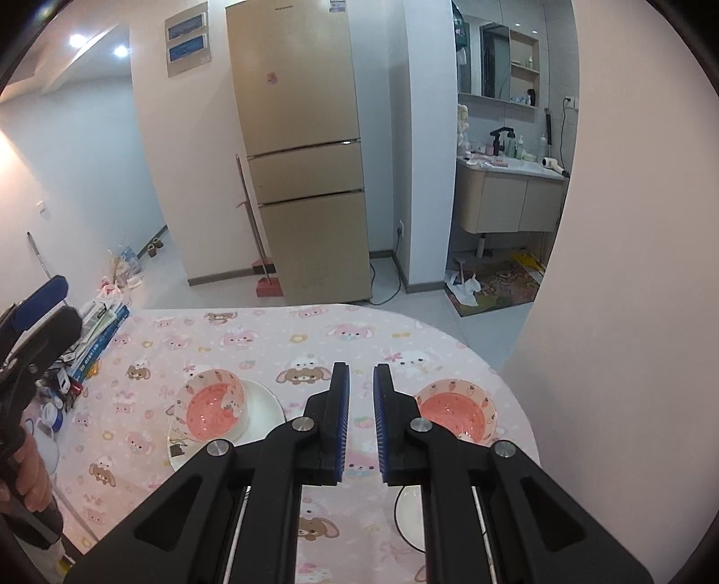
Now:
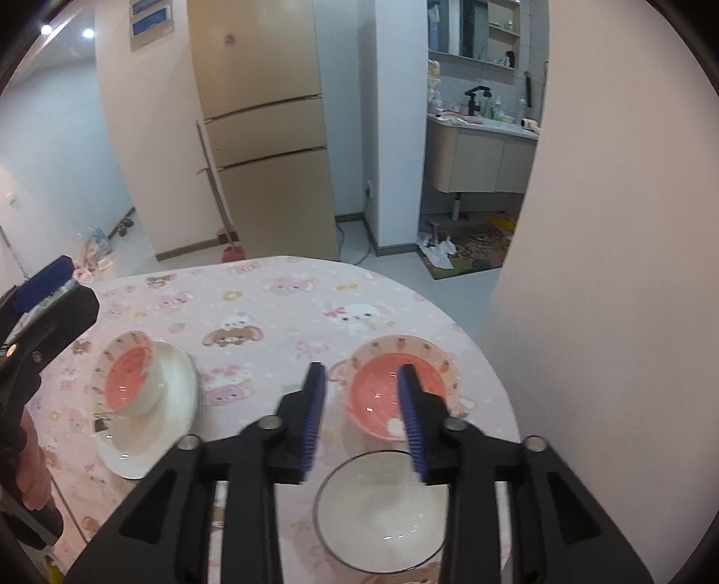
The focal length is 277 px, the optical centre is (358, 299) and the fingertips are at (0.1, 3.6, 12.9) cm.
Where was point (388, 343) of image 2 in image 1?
[442, 385]
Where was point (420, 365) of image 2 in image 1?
[465, 401]
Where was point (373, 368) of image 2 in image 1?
[430, 405]
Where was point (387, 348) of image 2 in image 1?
[441, 389]
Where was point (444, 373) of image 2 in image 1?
[484, 408]
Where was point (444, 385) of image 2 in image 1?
[483, 417]
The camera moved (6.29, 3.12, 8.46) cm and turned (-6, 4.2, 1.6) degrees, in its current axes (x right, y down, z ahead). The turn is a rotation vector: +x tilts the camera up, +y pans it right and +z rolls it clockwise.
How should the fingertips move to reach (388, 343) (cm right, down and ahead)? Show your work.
Match in image 1: (442, 385)
Lens distortion: too large to triangulate
Estimated depth ≈ 30.3 cm
Right of the camera = (x − centre x) × depth / focal length = (388 − 358) × 30.3 / 277 = 3.3 cm
Down from the camera = (y − centre y) × depth / focal length = (343 − 299) × 30.3 / 277 = 4.8 cm
From the fingertips = (right, down, depth) − fingertips = (3.3, 4.8, 30.3) − (0.1, 3.6, 12.9) = (3.2, 1.2, 17.4) cm
If I closed now, would that point be between the fingertips? no
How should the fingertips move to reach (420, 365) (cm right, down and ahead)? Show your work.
Match in image 1: (465, 401)
Lens distortion: too large to triangulate
Estimated depth ≈ 30.7 cm
Right of the camera ≈ 7.2 cm
Down from the camera ≈ 7.5 cm
From the fingertips = (right, down, depth) − fingertips = (7.2, 7.5, 30.7) − (0.1, 3.6, 12.9) = (7.1, 3.9, 17.8) cm
If I closed now, would that point be between the fingertips? no
